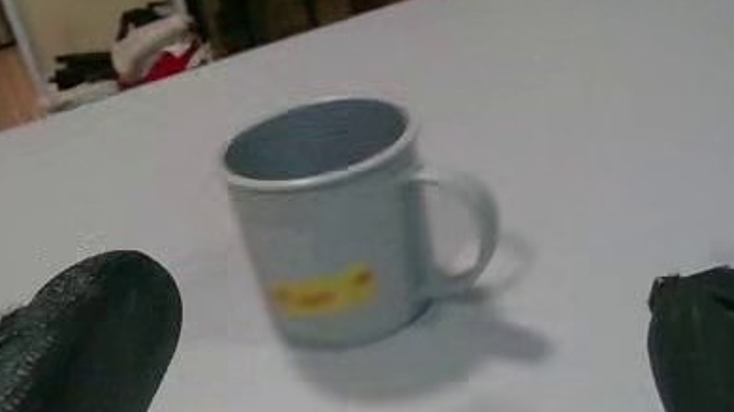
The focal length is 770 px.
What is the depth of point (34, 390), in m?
0.07
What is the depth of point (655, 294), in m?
0.11
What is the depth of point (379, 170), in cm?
28.3
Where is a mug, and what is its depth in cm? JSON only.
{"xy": [332, 215], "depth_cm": 28.5}
